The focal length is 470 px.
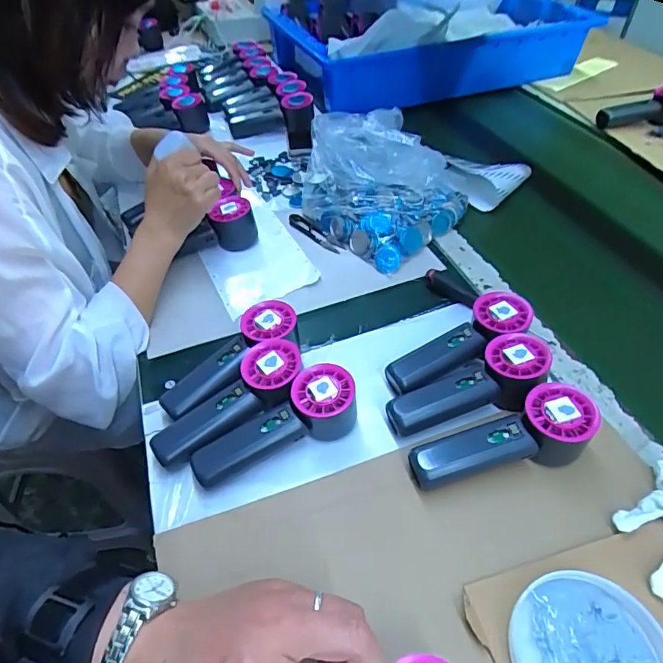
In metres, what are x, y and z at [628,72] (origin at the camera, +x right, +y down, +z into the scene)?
(0.680, -0.592, 1.090)

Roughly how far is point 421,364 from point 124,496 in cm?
68.5

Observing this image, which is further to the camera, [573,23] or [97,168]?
[573,23]

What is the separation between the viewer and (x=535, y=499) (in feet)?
1.276

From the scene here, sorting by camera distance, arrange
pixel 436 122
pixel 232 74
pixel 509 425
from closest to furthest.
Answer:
1. pixel 509 425
2. pixel 436 122
3. pixel 232 74

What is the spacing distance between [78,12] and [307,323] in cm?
37.0

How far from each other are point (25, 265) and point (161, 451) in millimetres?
225

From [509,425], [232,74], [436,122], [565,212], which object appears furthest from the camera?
[232,74]

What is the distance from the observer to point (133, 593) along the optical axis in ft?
0.909

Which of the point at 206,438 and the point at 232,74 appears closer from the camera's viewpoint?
the point at 206,438

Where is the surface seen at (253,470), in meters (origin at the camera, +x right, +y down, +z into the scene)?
(-0.071, 0.126, 0.417)

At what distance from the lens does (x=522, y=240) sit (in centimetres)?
69.6

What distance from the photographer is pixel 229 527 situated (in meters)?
0.380

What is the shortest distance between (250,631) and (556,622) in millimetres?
220

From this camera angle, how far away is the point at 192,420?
1.400 ft

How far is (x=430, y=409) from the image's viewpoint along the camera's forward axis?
0.425 metres

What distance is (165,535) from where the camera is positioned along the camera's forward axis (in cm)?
36.8

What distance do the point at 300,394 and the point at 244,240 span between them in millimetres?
301

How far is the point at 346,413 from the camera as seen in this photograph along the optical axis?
0.446m

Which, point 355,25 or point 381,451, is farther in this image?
point 355,25

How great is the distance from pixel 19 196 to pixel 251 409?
0.293 metres

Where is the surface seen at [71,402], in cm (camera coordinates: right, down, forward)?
(-27.5, 7.5, 48.9)

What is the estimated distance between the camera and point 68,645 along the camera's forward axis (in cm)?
26.0
